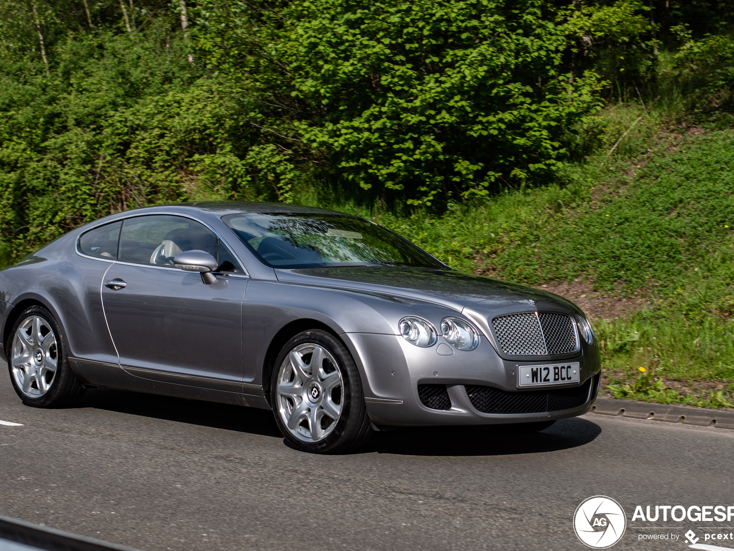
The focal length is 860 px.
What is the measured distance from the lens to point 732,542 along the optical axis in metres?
3.82

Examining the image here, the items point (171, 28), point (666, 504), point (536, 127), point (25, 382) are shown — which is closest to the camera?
point (666, 504)

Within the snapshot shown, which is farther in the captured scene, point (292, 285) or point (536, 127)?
point (536, 127)

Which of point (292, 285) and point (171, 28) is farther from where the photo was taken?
point (171, 28)

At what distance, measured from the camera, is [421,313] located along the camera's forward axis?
16.6ft

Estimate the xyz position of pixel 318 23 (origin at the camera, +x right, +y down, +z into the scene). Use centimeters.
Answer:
(-73, -378, 1283)

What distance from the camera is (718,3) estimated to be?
1758cm

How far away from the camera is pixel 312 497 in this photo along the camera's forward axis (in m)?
4.40

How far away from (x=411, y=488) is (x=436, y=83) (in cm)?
897

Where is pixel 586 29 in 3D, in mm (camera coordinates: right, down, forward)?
(3795, -4260, 14870)

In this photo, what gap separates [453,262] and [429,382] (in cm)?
720

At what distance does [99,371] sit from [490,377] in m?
3.09

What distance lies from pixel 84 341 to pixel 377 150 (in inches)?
286

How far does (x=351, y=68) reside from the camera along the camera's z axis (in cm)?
1252

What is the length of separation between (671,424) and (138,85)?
1520 centimetres

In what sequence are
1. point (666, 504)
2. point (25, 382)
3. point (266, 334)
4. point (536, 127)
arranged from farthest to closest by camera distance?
point (536, 127), point (25, 382), point (266, 334), point (666, 504)

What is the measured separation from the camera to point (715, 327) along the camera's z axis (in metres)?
8.83

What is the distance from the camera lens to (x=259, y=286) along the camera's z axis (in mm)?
5687

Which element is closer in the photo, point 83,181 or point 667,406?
point 667,406

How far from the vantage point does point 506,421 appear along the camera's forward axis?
5.12m

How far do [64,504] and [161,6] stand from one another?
981 inches

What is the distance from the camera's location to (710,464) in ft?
18.1

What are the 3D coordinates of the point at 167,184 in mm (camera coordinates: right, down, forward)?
(-3856, -1758, 16530)
